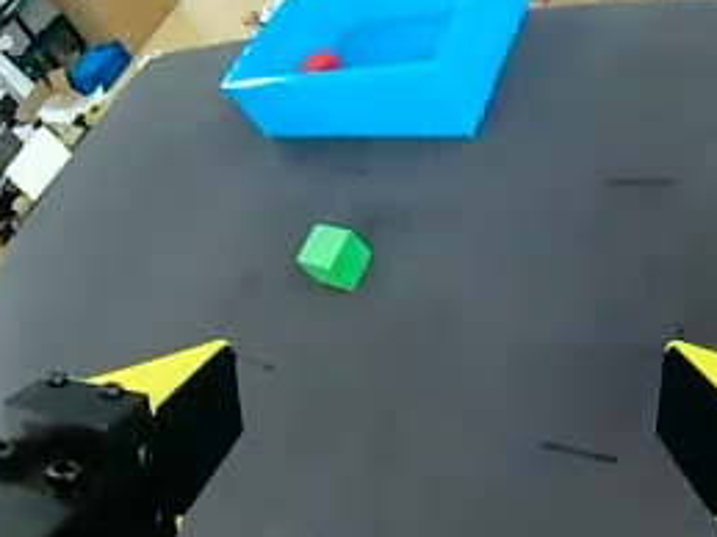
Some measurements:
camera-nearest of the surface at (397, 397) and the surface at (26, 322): The surface at (397, 397)
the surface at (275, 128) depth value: 0.50 m
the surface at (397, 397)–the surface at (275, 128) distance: 0.28 m
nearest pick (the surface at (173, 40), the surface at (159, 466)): The surface at (159, 466)
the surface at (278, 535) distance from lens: 0.31 m
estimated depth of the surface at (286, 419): 0.36 m
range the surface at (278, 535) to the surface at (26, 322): 0.44 m
